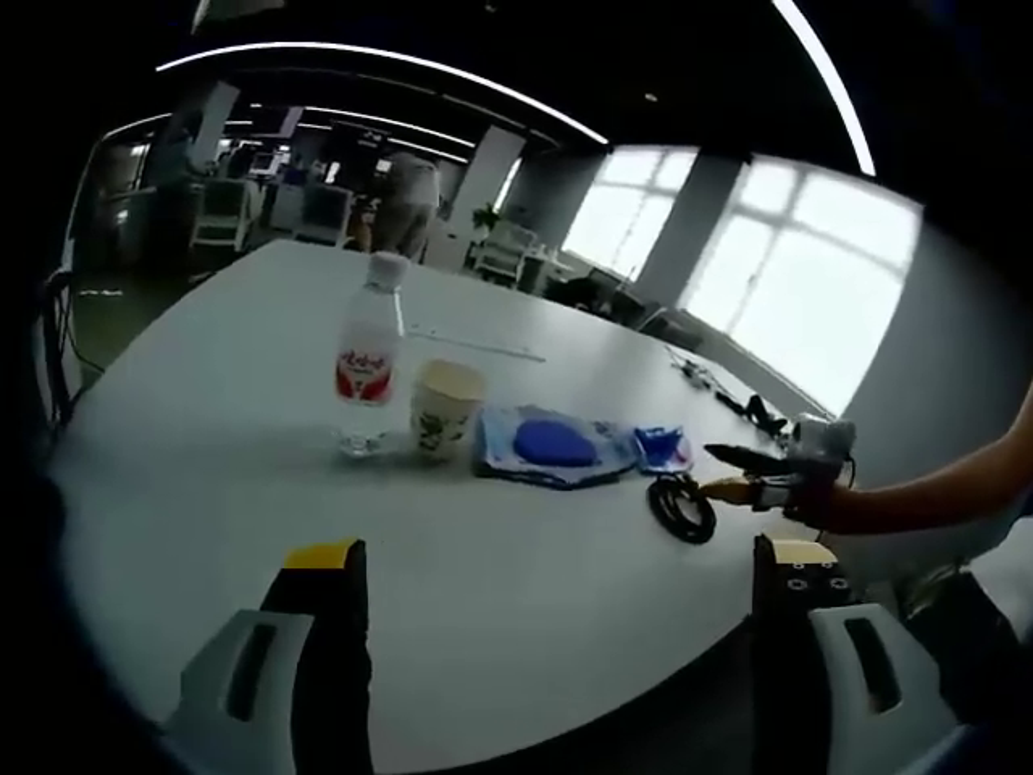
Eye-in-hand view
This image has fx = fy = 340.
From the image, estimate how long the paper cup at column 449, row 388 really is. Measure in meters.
The actual length of the paper cup at column 449, row 388 is close to 0.094 meters.
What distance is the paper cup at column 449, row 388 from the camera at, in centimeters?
The distance between the lens and the paper cup at column 449, row 388 is 29.0 centimeters.
